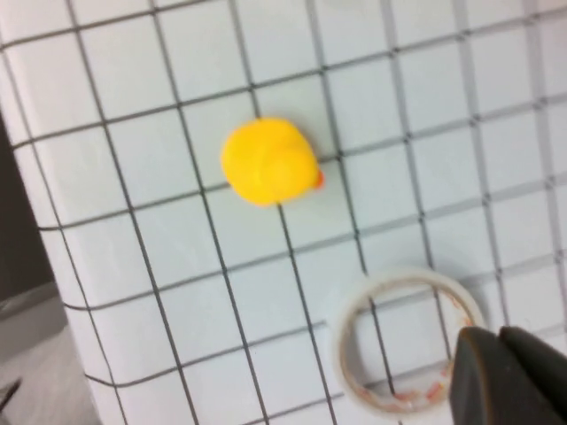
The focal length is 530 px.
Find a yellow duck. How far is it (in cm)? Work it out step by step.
Location: (268, 161)
Edge pixels: (227, 179), (308, 144)
Apparent size = sqrt((308 - 227)^2 + (179 - 144)^2) = 88 px
Real size ≈ 4.9 cm
Depth = focal length * real size / apparent size = 530 * 4.9 / 88 = 29.5 cm
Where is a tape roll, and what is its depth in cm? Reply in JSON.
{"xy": [412, 403], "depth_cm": 34.5}
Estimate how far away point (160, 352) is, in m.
0.32
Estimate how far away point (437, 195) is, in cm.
33.4
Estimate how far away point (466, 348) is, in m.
0.11
